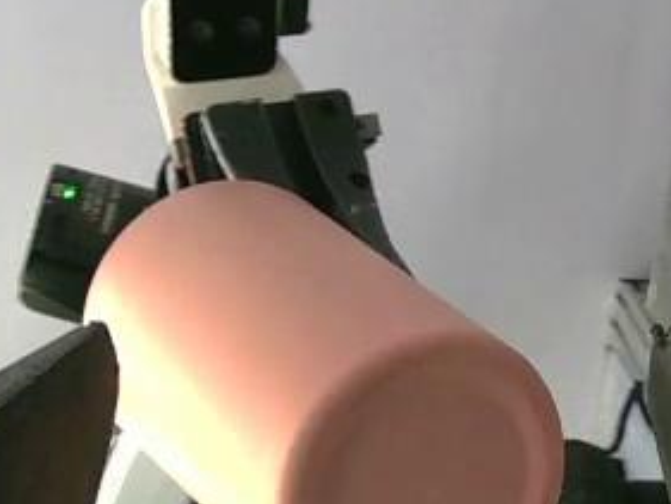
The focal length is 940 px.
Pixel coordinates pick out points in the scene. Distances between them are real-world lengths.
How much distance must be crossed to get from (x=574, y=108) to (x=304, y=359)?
718 millimetres

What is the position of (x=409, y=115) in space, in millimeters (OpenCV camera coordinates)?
(68, -124, 843)

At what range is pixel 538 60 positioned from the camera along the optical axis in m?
0.820

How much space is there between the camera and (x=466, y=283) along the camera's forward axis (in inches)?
35.88

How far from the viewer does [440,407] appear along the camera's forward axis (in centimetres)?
16.8

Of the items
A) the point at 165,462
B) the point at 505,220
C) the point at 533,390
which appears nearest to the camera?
the point at 533,390

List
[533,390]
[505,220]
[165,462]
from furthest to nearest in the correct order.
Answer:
[505,220] → [165,462] → [533,390]

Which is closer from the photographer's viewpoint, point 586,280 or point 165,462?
point 165,462

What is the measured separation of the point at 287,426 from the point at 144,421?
6.6 cm

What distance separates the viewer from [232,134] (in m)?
0.317

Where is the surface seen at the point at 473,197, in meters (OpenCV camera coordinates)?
(0.132, -0.052, 0.875)

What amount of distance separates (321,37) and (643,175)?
327mm

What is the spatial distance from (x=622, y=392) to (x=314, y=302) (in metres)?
0.765

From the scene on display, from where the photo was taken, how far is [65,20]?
2.655 feet

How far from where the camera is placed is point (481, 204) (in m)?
0.878

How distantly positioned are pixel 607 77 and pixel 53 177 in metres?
0.577

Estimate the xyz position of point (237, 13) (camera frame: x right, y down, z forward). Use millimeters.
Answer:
(-35, -87, 341)

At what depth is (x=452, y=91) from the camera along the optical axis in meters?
0.833

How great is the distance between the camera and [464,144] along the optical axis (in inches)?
33.60

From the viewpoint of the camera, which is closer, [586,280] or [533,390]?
[533,390]

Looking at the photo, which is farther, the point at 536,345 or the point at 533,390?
the point at 536,345

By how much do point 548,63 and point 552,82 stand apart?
18mm

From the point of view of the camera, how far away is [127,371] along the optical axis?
227 millimetres
